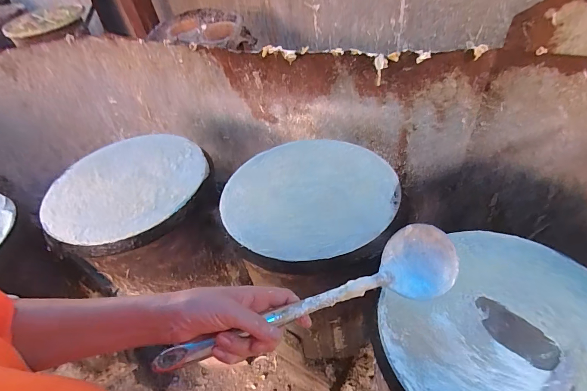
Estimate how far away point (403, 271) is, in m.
0.333
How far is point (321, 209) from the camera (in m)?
0.676
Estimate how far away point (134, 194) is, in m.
0.751
